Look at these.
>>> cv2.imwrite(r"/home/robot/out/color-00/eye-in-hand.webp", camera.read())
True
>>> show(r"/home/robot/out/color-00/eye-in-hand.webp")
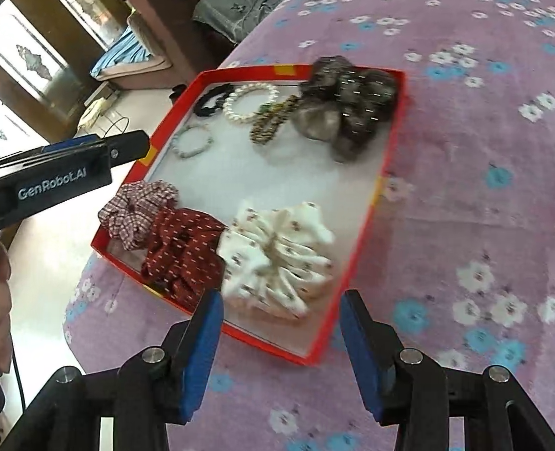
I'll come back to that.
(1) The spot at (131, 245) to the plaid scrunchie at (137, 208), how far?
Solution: Between the spot at (131, 245) and the plaid scrunchie at (137, 208), the distance is 0.04 metres.
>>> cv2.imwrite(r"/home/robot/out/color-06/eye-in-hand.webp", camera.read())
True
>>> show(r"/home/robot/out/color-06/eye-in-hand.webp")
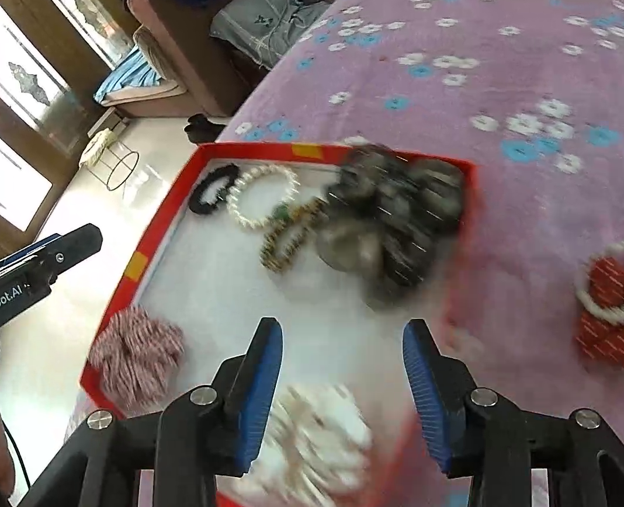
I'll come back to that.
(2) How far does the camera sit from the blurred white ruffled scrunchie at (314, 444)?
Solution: The depth of the blurred white ruffled scrunchie at (314, 444) is 0.17 metres.
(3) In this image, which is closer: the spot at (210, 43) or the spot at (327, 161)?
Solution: Between the spot at (210, 43) and the spot at (327, 161), the one closer to the camera is the spot at (327, 161).
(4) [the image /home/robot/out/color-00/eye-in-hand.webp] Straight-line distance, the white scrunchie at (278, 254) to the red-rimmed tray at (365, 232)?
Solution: distance from the white scrunchie at (278, 254) to the red-rimmed tray at (365, 232) is roughly 0.06 metres
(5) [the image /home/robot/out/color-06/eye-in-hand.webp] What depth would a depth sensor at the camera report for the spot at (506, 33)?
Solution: The spot at (506, 33) has a depth from the camera of 0.29 metres.
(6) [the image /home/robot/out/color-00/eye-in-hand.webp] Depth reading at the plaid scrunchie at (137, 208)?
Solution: The plaid scrunchie at (137, 208) sits 0.28 metres from the camera.
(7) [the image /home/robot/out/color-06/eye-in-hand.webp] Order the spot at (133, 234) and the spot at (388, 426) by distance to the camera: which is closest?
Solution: Out of the spot at (133, 234) and the spot at (388, 426), closest to the camera is the spot at (388, 426).
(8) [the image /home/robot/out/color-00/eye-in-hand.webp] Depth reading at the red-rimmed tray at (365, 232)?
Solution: Along the camera's viewing axis, the red-rimmed tray at (365, 232) is 0.20 metres out.
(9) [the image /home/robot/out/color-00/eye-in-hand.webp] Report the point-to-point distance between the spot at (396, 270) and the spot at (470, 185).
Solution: A straight line from the spot at (396, 270) to the spot at (470, 185) would be 0.09 metres long.
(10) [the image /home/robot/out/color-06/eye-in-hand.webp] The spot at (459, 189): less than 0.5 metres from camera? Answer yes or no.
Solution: yes
